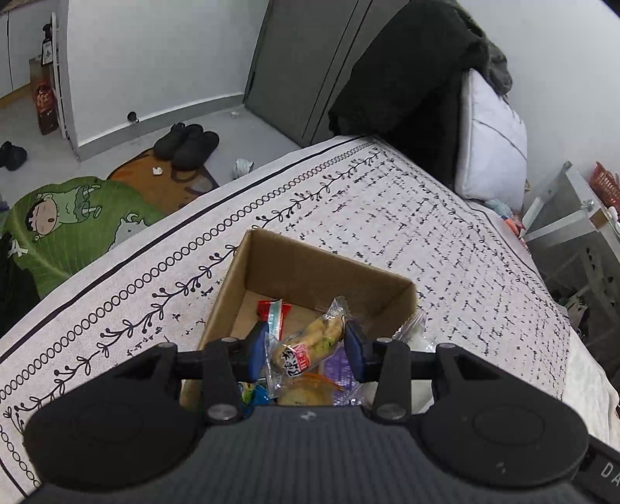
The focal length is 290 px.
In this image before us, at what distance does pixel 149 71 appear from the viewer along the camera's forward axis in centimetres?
83.8

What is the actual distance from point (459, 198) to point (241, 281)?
46.1 cm

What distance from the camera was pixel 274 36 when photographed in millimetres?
1058

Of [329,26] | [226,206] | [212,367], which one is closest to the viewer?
[212,367]

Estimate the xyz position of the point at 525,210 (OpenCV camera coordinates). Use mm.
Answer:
(741, -162, 762)

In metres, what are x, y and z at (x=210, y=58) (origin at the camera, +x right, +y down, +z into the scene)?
(-0.432, -0.894, 1.008)

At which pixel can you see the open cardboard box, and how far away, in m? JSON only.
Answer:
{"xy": [310, 271], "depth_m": 0.253}

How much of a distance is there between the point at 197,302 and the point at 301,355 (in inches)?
7.00

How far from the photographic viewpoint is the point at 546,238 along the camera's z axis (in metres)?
0.512

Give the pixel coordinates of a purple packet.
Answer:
(338,365)

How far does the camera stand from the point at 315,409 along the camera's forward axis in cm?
6.2

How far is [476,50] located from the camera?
14.56 inches

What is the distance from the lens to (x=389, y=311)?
0.866ft

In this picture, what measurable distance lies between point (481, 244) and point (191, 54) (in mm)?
1251

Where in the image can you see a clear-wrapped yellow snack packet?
(304, 349)

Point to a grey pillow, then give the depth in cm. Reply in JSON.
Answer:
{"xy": [488, 147], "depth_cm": 47.6}

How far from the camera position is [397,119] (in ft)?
1.592

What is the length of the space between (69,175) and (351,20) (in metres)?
1.245

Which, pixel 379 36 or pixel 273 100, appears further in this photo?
pixel 273 100

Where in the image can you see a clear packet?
(413, 330)

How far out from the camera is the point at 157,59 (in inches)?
32.29

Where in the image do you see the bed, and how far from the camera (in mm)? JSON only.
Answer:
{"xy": [426, 240], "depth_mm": 421}

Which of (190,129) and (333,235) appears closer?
(333,235)
